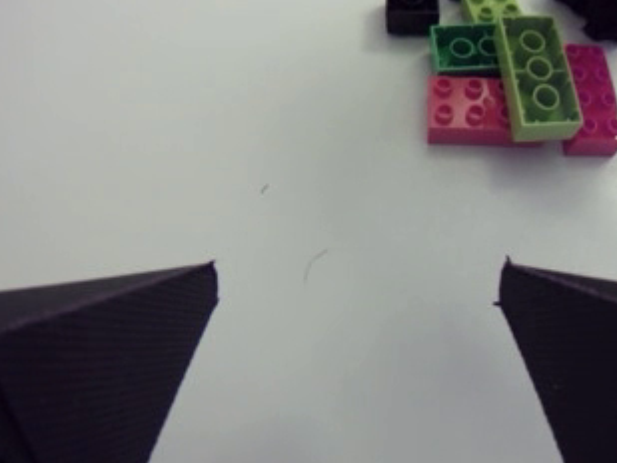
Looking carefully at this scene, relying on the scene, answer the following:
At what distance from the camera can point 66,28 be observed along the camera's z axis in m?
0.32

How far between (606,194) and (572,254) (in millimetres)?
40

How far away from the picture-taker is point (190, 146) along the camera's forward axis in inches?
10.19

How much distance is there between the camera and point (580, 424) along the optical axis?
71 millimetres

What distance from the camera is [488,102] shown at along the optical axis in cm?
21.1

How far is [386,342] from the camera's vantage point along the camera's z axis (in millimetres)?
209

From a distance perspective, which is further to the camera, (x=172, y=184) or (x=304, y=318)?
(x=172, y=184)

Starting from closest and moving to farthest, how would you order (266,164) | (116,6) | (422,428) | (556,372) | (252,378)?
(556,372), (422,428), (252,378), (266,164), (116,6)

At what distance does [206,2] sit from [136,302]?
0.911 ft

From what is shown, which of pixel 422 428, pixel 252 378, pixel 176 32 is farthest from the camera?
pixel 176 32

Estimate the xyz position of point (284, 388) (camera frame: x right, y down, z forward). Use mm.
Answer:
(-13, 77, 213)

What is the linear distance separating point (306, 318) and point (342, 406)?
46 millimetres

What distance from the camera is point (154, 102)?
274 mm

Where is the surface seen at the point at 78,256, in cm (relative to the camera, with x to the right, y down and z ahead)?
(-14.1, 2.0, 25.5)

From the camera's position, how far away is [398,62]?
24.7cm

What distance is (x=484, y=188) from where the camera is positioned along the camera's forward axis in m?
0.22

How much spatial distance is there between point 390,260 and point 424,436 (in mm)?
88

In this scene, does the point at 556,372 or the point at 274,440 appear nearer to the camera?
the point at 556,372

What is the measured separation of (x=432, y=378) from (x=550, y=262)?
8.0 centimetres

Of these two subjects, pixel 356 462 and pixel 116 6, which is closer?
pixel 356 462

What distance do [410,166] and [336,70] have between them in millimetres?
75

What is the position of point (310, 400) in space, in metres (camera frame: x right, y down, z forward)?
(0.000, 0.082, 0.209)

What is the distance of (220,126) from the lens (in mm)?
259
